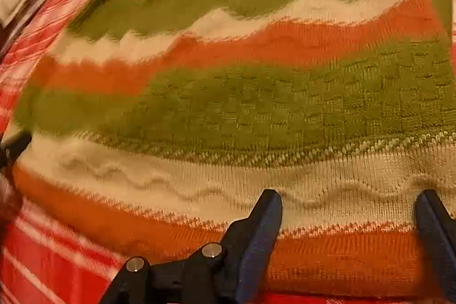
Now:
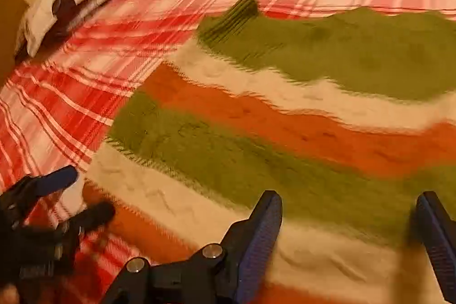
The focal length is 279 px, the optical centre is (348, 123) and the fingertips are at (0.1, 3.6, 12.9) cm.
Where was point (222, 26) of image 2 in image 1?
[84, 13]
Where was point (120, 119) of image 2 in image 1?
[17, 107]
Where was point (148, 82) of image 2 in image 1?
[32, 75]
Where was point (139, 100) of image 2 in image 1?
[28, 90]
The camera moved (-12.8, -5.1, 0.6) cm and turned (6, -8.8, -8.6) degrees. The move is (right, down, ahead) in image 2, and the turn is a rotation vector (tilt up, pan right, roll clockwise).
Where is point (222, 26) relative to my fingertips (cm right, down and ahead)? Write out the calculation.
Same point in image 1: (84, 13)
Lens distortion: too large to triangulate
Estimated depth ~ 24.9 cm
Right of the camera ~ -12.7 cm
Down from the camera ~ -9.9 cm
From the fingertips = (right, down, depth) - fingertips = (-12.7, -9.9, 24.9) - (0.1, 3.6, 12.9) = (-12.8, -13.5, 12.0) cm
Would closing now pinch that exact spot? no
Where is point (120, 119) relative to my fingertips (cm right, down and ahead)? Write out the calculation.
Same point in image 1: (17, 107)
Lens distortion: too large to triangulate
Estimated depth ~ 17.1 cm
Right of the camera ~ -18.5 cm
Down from the camera ~ -0.4 cm
From the fingertips = (right, down, depth) - fingertips = (-18.5, -0.4, 17.1) - (0.1, 3.6, 12.9) = (-18.6, -4.0, 4.2) cm
Would closing now pinch that exact spot? no
